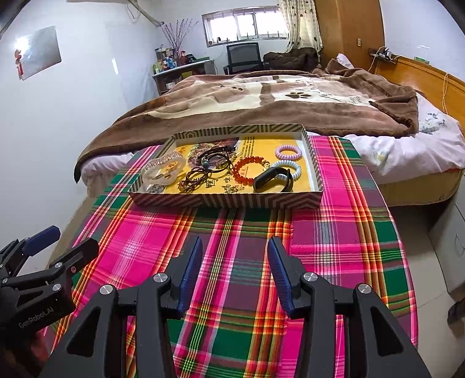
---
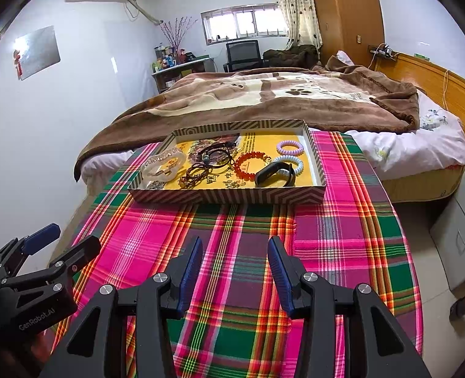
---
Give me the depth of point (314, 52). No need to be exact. 173 centimeters
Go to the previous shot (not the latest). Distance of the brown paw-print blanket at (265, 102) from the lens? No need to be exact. 78 centimeters
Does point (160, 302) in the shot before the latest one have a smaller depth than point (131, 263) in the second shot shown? yep
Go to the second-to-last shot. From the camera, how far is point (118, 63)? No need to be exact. 137 centimeters
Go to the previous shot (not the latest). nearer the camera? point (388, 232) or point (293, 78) point (388, 232)
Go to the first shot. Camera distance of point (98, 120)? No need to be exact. 128 centimeters
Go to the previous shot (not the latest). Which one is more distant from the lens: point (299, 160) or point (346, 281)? point (299, 160)
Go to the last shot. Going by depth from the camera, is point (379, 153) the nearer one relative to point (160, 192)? nope
